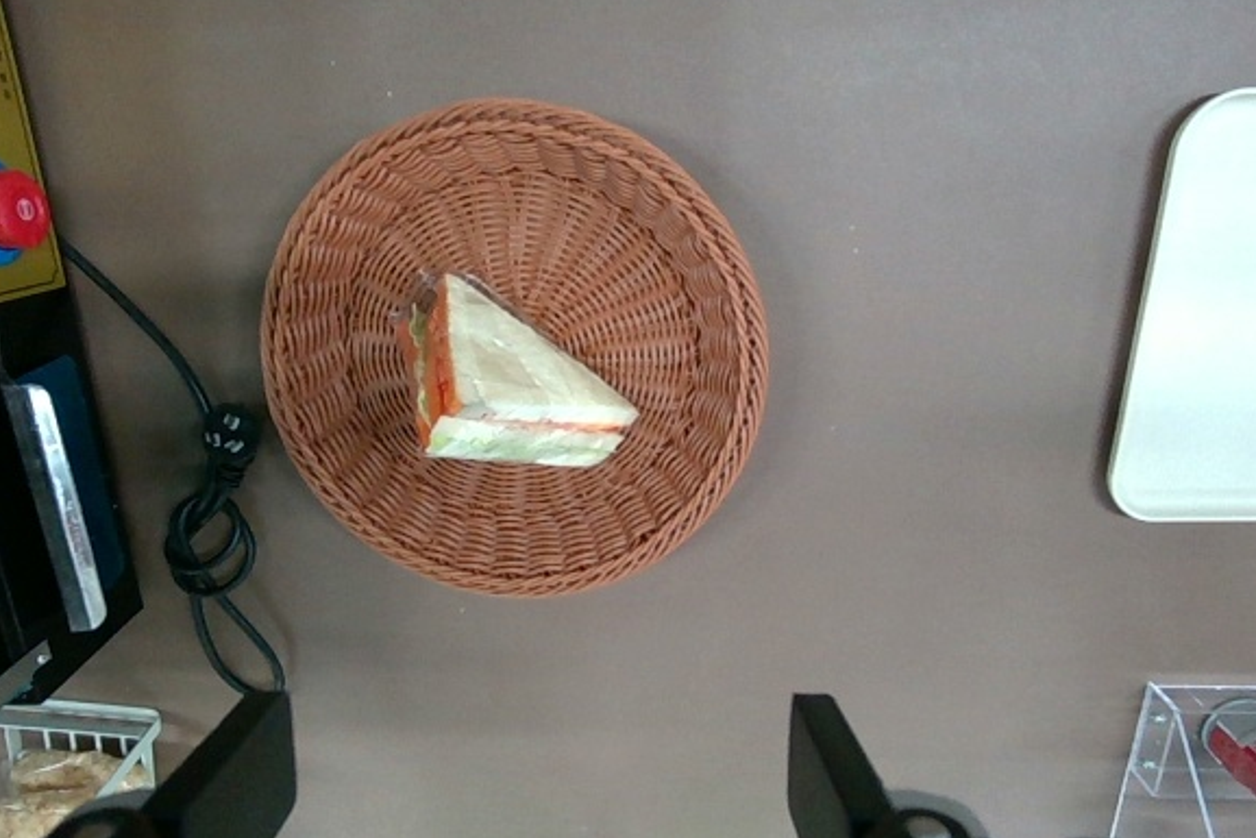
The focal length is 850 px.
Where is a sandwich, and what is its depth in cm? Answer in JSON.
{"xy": [508, 392], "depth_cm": 43.6}
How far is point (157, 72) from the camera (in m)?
0.491
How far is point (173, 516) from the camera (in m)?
0.569
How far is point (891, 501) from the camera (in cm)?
56.6
